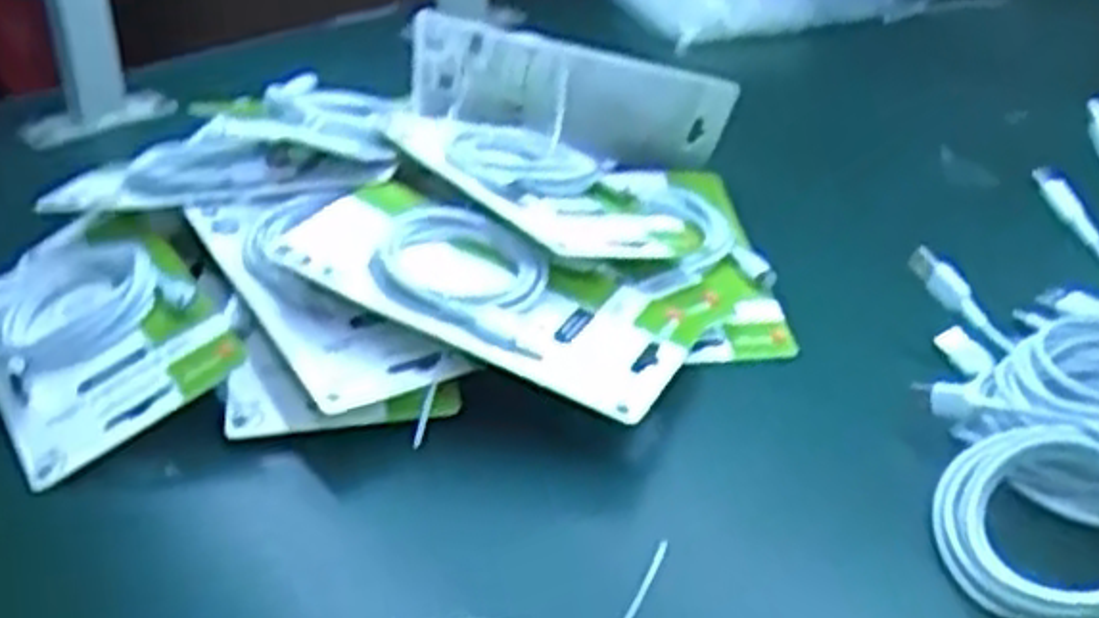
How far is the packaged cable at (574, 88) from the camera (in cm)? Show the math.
Endpoints: (411, 60), (722, 135)
Physical span ≈ 18.1 cm
Span in pixels = √((722 - 411)² + (135 - 60)²) = 320 px
Focal length ≈ 1250 px
Distance from the camera = focal length × physical span / span in pixels = 1250 × 18.1 / 320 = 70.7 cm
